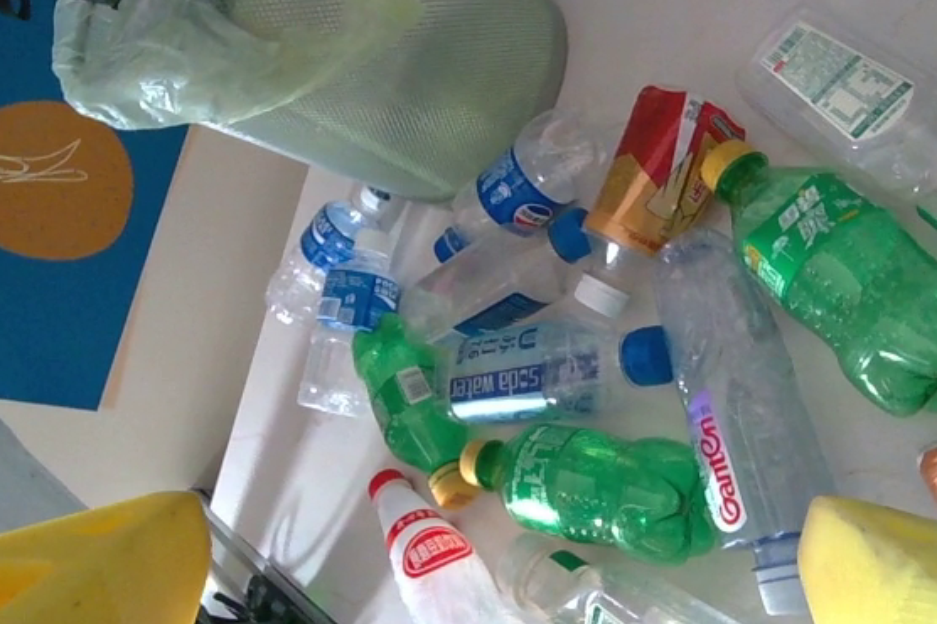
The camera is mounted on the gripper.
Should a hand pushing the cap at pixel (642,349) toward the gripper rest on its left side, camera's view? no
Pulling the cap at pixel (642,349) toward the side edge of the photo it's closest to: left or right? right
